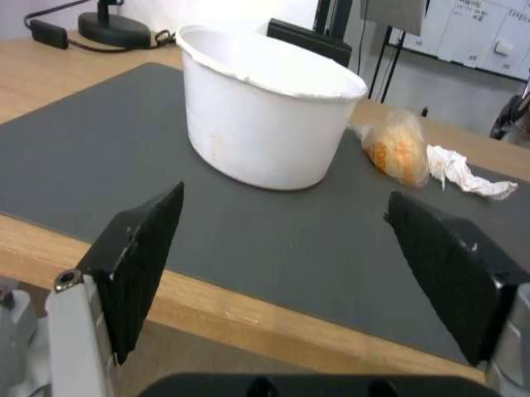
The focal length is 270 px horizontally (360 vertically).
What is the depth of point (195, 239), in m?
0.209
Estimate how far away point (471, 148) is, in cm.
61.9
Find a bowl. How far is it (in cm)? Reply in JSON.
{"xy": [265, 110], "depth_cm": 23.6}
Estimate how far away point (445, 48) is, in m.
2.438
